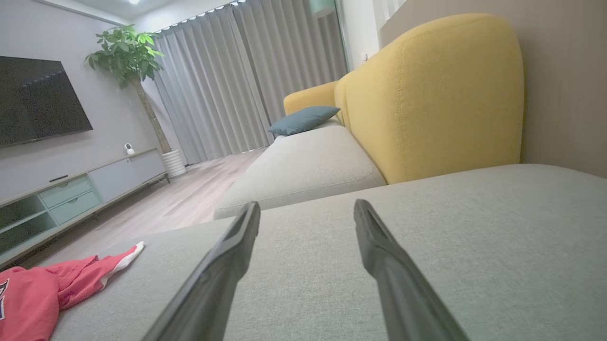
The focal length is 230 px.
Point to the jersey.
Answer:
(42, 289)

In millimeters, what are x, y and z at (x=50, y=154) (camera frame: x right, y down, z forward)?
(-2357, -328, 2067)

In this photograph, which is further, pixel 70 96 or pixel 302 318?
pixel 70 96

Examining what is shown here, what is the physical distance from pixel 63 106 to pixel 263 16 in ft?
8.710

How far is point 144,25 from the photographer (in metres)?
3.383

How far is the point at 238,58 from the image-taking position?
3.473m

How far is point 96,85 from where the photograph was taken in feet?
8.656

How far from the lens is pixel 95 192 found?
2.086 meters

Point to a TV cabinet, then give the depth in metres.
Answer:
[71,194], 1.898 metres

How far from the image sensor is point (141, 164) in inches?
104.86

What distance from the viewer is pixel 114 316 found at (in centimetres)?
30.7

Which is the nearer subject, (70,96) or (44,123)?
(44,123)

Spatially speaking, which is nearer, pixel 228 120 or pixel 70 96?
pixel 70 96

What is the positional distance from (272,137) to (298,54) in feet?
4.242

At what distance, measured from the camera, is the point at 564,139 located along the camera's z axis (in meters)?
0.451

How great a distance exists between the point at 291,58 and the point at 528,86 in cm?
345.5

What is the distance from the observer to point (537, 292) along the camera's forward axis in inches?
7.70

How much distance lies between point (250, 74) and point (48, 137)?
249.8 centimetres

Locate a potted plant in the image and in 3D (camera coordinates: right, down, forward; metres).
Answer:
[128, 52], at (-2.121, -1.658, 2.741)

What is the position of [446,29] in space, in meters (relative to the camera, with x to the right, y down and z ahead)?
(0.303, -0.342, 0.485)
